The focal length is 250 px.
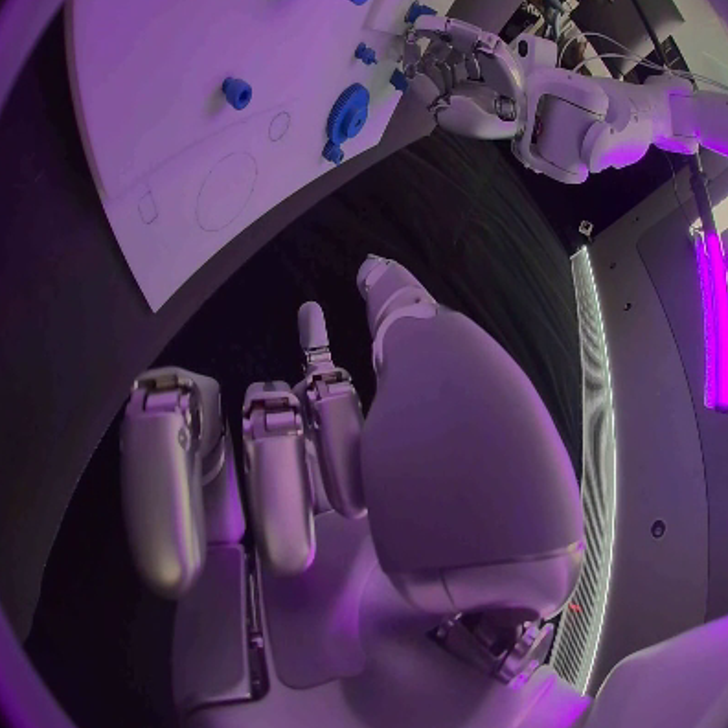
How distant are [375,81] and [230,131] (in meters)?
0.20

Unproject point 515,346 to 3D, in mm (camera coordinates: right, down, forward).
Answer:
(744, -67, 1080)

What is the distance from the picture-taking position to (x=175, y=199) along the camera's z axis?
127 mm

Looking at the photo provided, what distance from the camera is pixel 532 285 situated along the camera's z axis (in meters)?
1.34

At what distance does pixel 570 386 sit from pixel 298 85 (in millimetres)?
1868

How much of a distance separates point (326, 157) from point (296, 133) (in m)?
0.07

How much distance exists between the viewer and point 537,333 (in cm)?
122.9

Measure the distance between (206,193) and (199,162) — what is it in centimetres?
2.9

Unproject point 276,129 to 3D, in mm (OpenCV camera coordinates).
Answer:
(-77, -159, 169)

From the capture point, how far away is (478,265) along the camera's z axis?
1084 mm

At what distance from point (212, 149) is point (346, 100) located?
5.92 inches

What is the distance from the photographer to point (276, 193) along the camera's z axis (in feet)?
0.79

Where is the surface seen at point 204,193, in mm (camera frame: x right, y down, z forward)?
(-122, -102, 151)

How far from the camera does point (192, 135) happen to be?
0.10 meters

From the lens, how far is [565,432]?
1.13m

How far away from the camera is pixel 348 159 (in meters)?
0.35

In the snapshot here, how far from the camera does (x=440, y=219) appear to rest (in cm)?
102.1
